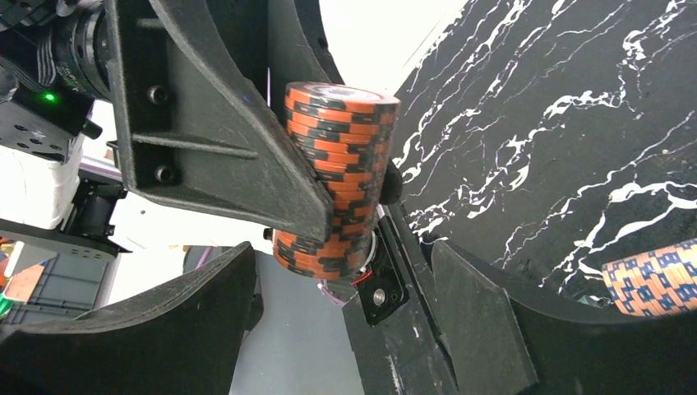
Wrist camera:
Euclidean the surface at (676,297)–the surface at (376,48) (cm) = 54.0
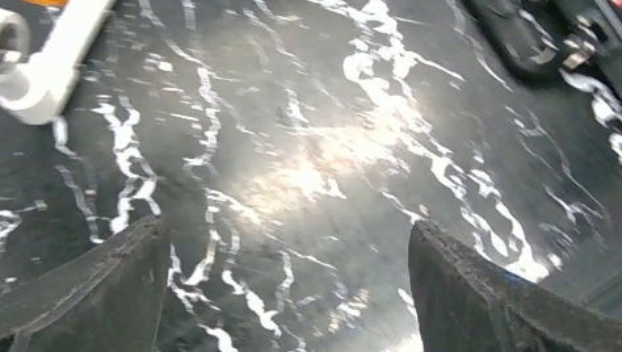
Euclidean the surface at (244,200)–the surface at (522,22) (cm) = 25.3
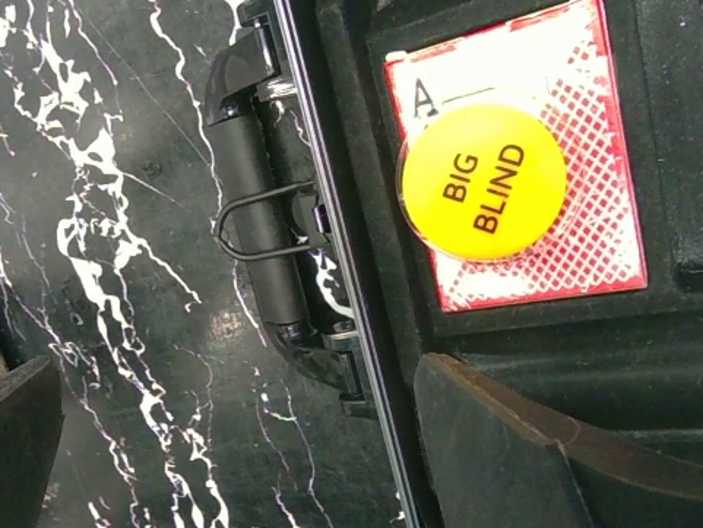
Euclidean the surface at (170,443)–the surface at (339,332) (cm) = 15.5
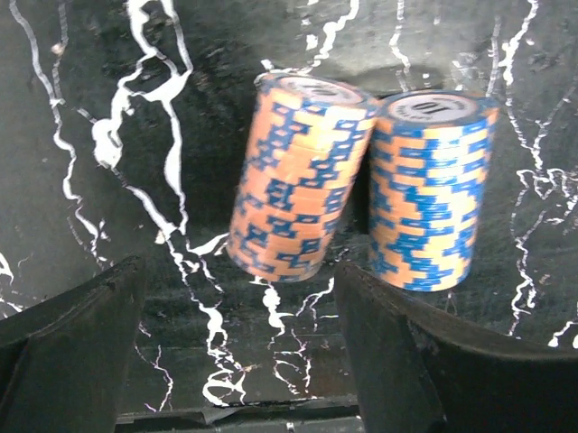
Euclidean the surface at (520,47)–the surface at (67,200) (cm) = 19.0
